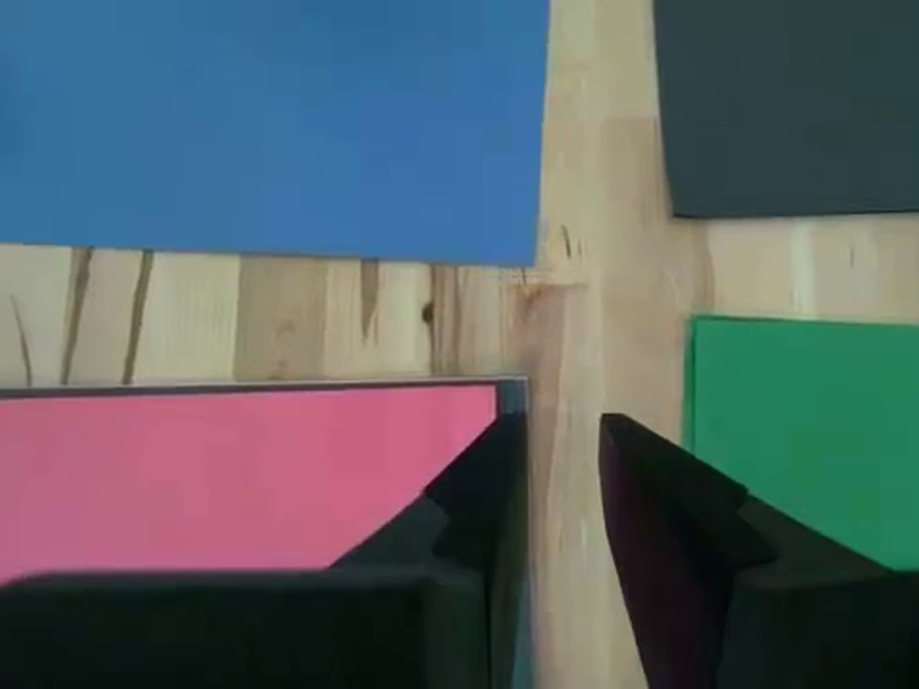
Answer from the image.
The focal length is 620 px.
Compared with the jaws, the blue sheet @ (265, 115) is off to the left.
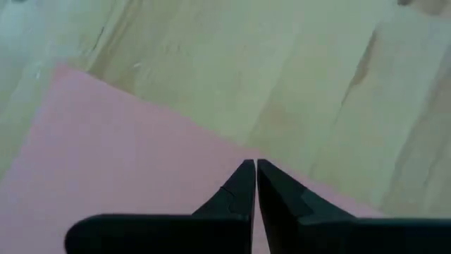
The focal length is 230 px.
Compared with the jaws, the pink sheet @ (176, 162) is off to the left.
